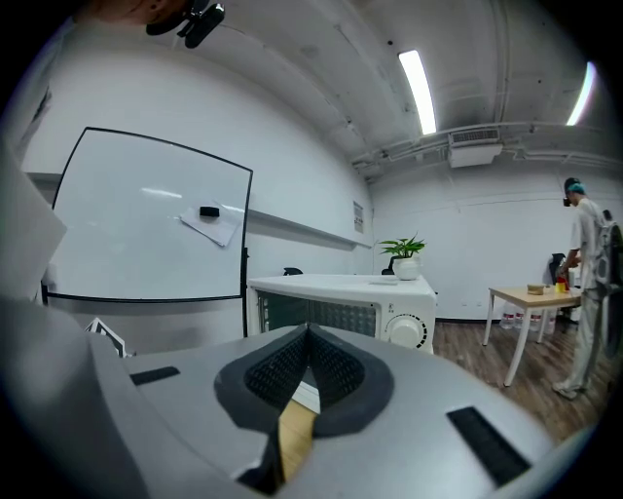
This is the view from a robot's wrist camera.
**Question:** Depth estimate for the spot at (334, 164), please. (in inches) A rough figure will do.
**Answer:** Close to 80 in.

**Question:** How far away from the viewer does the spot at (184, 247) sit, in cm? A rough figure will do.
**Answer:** 63 cm or so.

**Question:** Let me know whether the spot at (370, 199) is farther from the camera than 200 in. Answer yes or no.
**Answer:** no

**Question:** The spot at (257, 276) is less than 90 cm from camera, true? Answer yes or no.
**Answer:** no

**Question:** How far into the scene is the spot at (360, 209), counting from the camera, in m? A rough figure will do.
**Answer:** Maybe 2.58 m.

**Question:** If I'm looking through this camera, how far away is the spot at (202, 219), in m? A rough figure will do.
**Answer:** Its depth is about 0.70 m.

